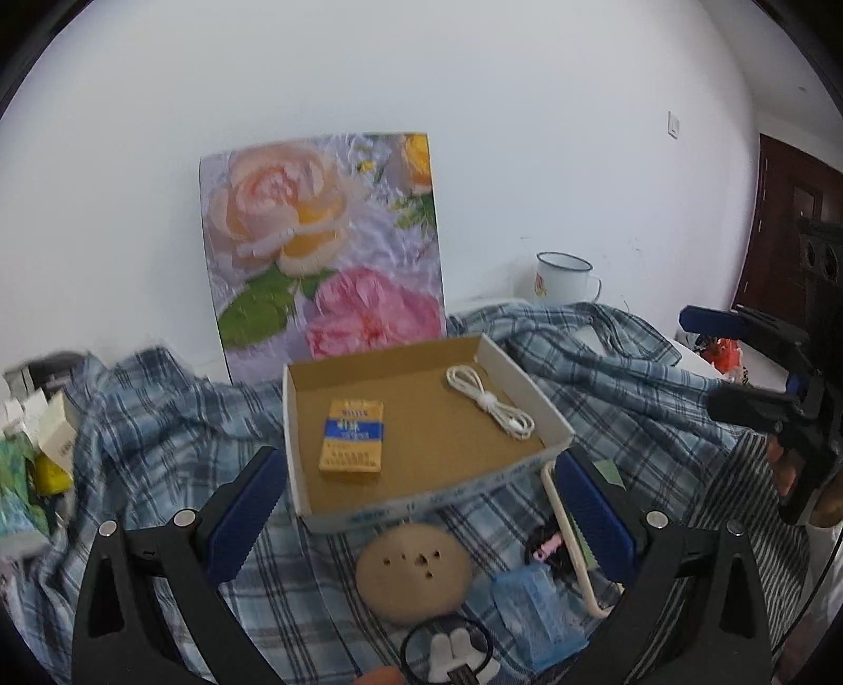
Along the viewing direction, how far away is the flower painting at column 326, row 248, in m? 0.364m.
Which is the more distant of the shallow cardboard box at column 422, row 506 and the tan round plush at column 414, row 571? The shallow cardboard box.
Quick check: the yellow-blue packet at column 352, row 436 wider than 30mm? Yes.
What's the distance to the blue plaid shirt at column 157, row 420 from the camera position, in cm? 25.7cm.
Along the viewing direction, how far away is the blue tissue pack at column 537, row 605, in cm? 14.7cm.
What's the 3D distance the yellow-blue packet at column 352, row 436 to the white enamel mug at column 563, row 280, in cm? 43.3cm.
